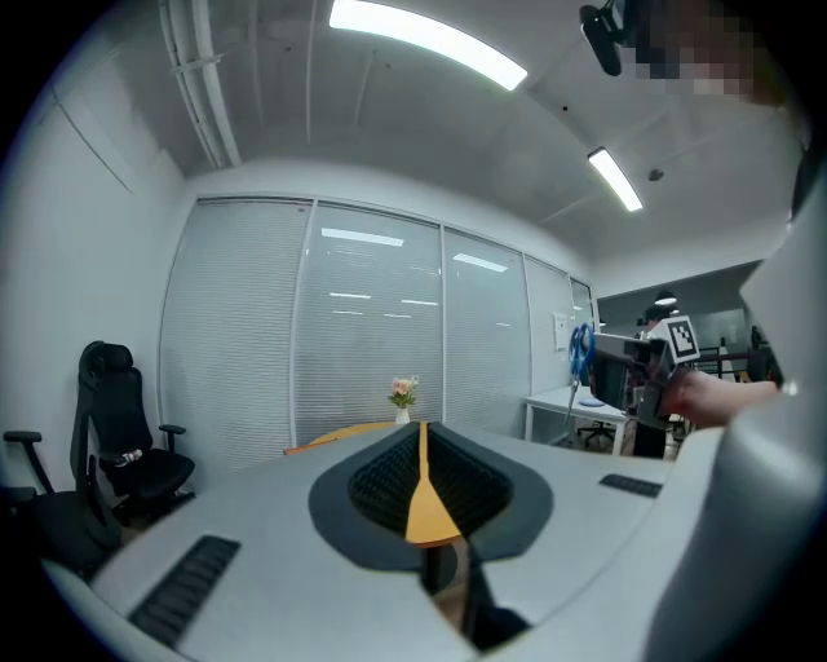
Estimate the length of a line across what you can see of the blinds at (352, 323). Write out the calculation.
Real span: about 107.5 cm
Opposite edges: (296, 322), (442, 326)
Apparent span = sqrt((442 - 296)^2 + (326 - 322)^2) = 146 px
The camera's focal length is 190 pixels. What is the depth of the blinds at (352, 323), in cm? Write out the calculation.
Depth = focal length * real span / apparent span = 190 * 107.5 / 146 = 139.9 cm
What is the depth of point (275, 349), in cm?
112.0
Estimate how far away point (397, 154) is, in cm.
158.7
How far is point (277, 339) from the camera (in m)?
1.130
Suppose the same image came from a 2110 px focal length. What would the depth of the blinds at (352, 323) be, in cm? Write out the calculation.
Depth = focal length * real span / apparent span = 2110 * 107.5 / 146 = 1553.6 cm
